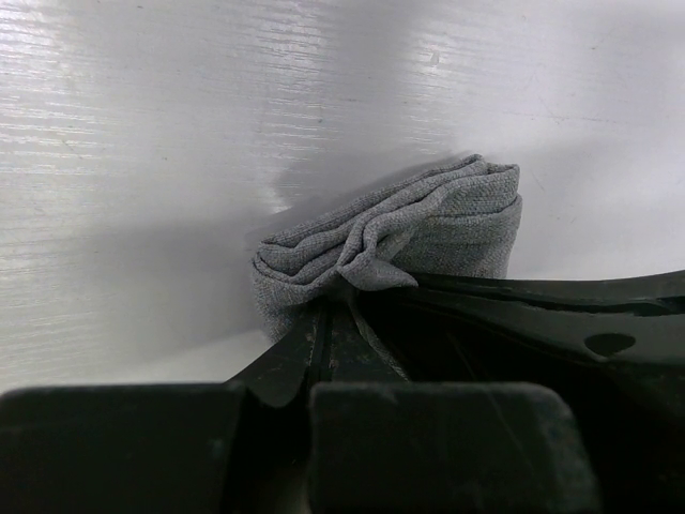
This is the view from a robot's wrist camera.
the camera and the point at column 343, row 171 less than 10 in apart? yes
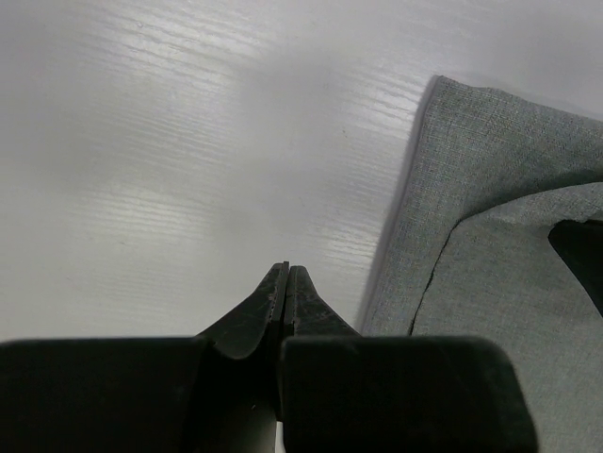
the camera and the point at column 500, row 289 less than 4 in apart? no
